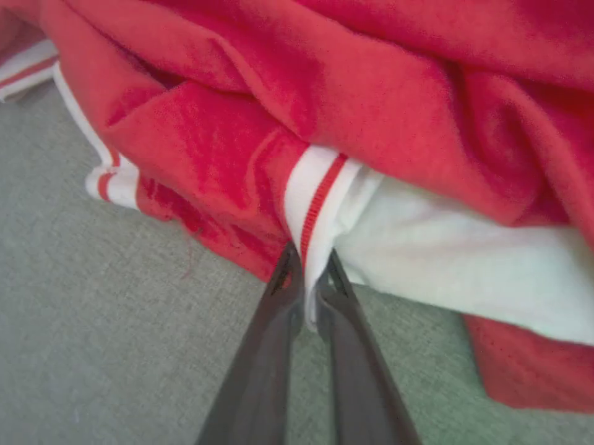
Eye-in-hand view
<question>Under 10 centimeters from the camera, the surface at 71,162?
a) No
b) Yes</question>
<answer>a</answer>
<question>What's the camera depth reading for the surface at 39,224?
a) 28.7 centimeters
b) 19.7 centimeters
c) 41.9 centimeters
d) 13.5 centimeters</question>
<answer>d</answer>
<question>The surface at 42,122 is how far from the camera?
a) 7.0 centimeters
b) 10.0 centimeters
c) 14.2 centimeters
d) 4.9 centimeters</question>
<answer>c</answer>
<question>How far is the surface at 17,245 from where the picture was taken?
a) 13.6 centimeters
b) 29.1 centimeters</question>
<answer>a</answer>
<question>The surface at 26,363 is how far from the camera?
a) 12.0 centimeters
b) 7.0 centimeters
c) 2.4 centimeters
d) 4.1 centimeters</question>
<answer>a</answer>
<question>Say how far the surface at 26,363 is from the surface at 39,224.
a) 6.0 centimeters
b) 9.7 centimeters</question>
<answer>a</answer>
<question>please estimate depth for the surface at 57,216
a) 26.4 centimeters
b) 6.7 centimeters
c) 13.3 centimeters
d) 52.4 centimeters</question>
<answer>c</answer>
